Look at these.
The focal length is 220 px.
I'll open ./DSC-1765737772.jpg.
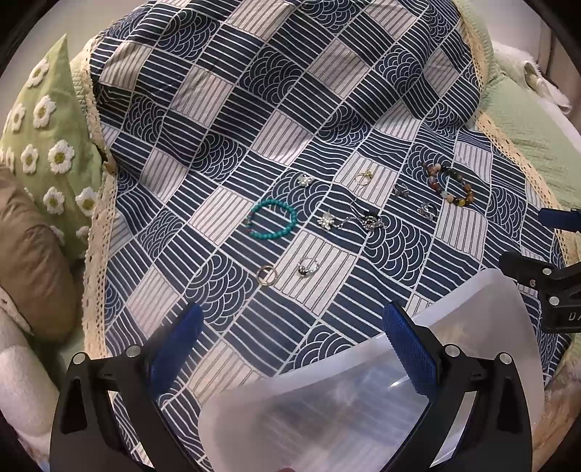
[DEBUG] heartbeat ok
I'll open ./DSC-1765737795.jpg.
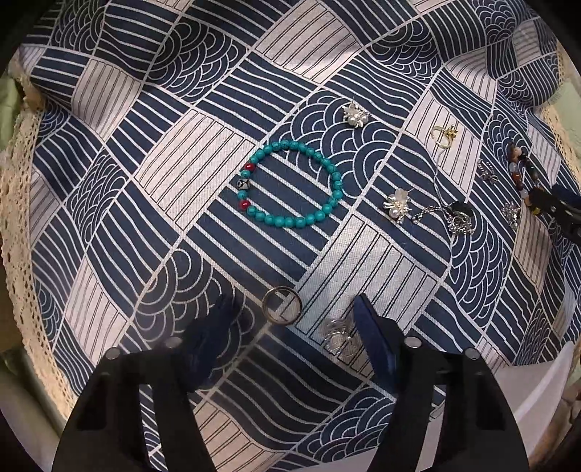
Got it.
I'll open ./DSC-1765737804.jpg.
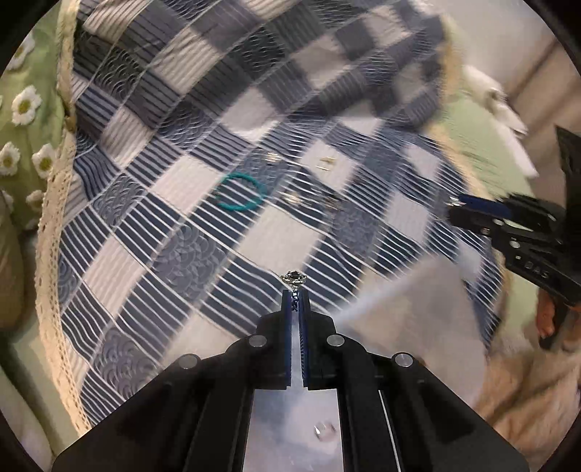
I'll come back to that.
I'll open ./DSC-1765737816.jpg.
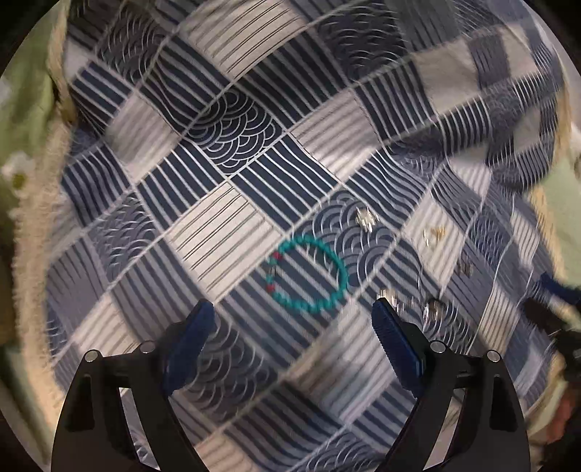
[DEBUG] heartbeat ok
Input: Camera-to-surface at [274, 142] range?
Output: 0.200 meters
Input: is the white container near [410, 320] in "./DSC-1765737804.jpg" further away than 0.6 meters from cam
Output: Nope
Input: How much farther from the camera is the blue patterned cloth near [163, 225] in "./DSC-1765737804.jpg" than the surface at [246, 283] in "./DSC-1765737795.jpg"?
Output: 0.109 meters
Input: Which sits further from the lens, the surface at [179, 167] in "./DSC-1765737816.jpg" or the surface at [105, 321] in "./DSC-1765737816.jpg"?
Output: The surface at [179, 167] in "./DSC-1765737816.jpg"
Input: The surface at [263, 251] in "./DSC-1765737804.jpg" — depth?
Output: 0.244 meters
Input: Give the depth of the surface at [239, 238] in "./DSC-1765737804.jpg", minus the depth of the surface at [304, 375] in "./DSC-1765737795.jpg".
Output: 0.131 meters
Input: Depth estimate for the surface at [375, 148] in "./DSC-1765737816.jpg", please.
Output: 0.212 meters
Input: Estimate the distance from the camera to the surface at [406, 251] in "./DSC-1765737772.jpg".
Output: 0.223 meters
